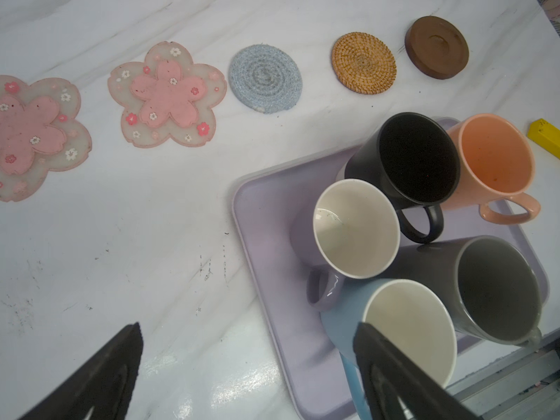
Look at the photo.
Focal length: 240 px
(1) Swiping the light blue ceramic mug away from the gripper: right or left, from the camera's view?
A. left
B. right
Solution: B
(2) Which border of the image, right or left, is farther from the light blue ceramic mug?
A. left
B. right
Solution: A
